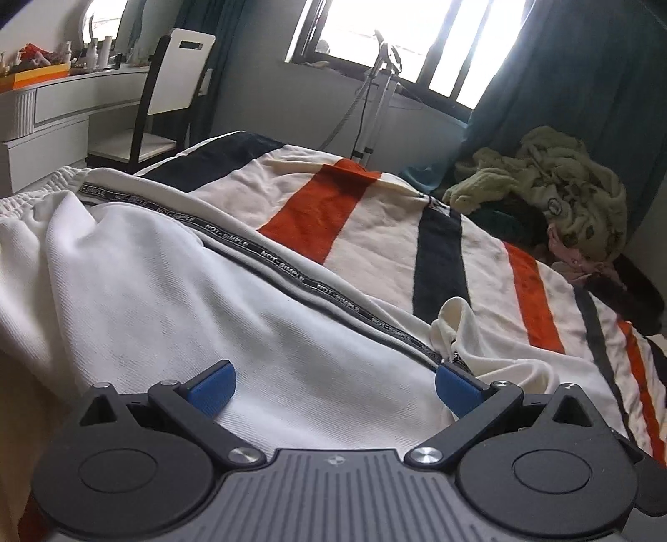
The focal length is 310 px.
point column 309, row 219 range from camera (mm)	396
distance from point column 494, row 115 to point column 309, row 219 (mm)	1412
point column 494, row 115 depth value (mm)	1225
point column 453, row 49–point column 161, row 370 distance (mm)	1941
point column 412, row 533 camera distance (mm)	41
